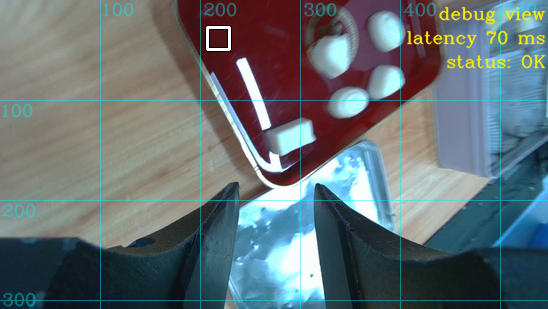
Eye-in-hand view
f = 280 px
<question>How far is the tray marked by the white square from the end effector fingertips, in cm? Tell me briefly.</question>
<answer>12.0 cm.</answer>
